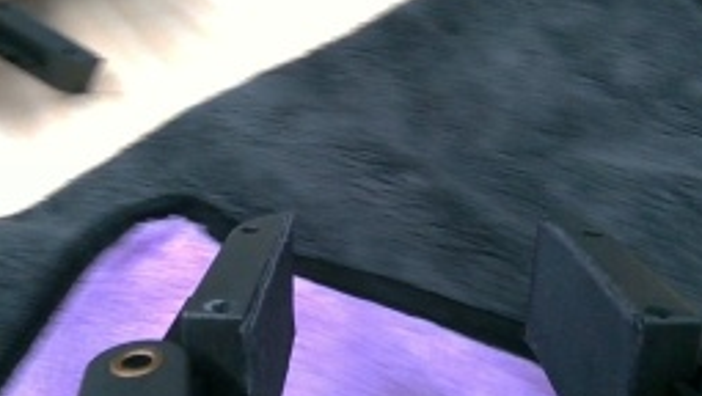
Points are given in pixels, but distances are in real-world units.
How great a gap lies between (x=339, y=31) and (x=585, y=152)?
0.372 feet

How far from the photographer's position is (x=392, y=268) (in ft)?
0.554

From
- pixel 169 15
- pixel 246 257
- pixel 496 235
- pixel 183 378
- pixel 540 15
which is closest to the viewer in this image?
pixel 183 378

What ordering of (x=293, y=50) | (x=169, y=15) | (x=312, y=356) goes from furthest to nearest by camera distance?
1. (x=169, y=15)
2. (x=293, y=50)
3. (x=312, y=356)

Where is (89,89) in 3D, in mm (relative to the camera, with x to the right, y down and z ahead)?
(-107, -44, 246)

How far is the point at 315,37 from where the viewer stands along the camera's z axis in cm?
24.7

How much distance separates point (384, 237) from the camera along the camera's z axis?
6.86 inches

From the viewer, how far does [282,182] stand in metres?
0.186

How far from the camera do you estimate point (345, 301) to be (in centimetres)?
15.8

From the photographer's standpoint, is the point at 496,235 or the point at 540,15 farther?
the point at 540,15

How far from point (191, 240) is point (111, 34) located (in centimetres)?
14.4

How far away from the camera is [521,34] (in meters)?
0.214

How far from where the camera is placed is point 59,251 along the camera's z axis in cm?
17.3

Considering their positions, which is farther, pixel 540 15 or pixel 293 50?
pixel 293 50

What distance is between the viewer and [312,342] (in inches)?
5.89

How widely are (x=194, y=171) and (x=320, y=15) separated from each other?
0.337 feet

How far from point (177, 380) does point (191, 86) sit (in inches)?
7.49

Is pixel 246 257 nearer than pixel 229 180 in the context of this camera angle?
Yes

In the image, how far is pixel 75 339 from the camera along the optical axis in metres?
0.157

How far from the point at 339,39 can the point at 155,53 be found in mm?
87

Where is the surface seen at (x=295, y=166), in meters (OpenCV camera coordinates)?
(-0.017, -0.010, 0.190)

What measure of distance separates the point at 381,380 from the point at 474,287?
0.038 m

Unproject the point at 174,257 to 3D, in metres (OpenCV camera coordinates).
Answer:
(-0.049, 0.017, 0.167)
